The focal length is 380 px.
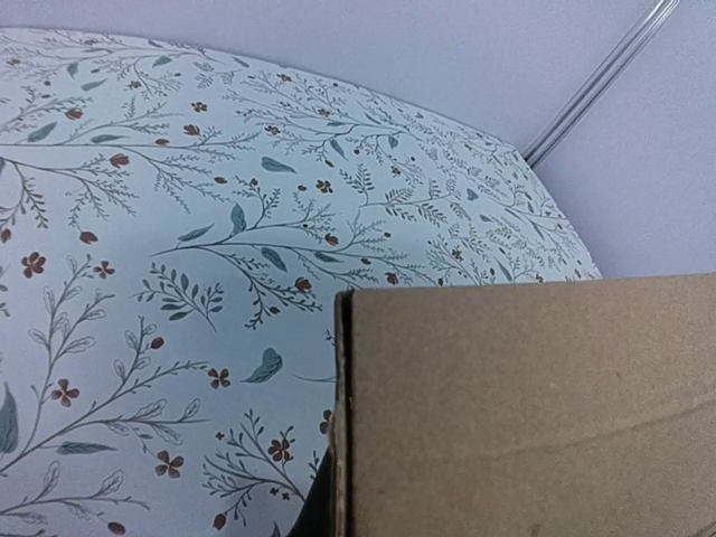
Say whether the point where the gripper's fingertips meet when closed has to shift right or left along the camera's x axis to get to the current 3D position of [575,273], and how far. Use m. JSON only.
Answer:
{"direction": "right", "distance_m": 0.319}

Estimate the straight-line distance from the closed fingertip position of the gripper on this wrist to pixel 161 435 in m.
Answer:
0.117

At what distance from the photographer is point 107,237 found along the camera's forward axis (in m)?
0.201

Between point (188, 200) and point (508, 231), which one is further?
point (508, 231)

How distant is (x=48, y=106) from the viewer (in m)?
0.229

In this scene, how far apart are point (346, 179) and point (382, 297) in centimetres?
27.9

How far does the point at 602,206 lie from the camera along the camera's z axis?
60.3 centimetres

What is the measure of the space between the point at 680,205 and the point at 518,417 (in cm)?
66.1

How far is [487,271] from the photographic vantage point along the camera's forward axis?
14.59 inches

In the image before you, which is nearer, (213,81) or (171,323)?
(171,323)

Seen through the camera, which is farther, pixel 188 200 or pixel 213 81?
pixel 213 81

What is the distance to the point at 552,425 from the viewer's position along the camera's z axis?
0.219ft

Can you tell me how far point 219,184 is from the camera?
0.271 meters

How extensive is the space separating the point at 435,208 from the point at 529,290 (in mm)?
317

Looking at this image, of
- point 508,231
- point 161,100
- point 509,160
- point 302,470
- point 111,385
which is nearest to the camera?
point 111,385

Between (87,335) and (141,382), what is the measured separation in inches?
1.54

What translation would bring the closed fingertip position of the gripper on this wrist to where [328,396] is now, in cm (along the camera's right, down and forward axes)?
(-1.6, 2.5, 12.0)

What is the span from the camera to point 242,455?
0.170 m

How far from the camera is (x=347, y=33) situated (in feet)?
1.436

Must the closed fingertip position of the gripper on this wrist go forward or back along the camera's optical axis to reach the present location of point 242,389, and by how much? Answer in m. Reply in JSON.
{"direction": "forward", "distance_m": 0.099}

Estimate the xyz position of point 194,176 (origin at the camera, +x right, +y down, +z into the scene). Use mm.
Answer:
(-121, -65, 264)

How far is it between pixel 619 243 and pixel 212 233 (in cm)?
65.8

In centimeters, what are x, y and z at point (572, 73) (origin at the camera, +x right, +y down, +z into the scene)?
(40.7, -35.6, 57.5)

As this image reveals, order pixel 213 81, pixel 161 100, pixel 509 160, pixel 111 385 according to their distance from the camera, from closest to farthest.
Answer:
1. pixel 111 385
2. pixel 161 100
3. pixel 213 81
4. pixel 509 160

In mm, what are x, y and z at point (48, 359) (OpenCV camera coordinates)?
(-154, 49, 145)

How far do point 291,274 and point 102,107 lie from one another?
22.2 centimetres

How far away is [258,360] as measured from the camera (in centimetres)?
20.7
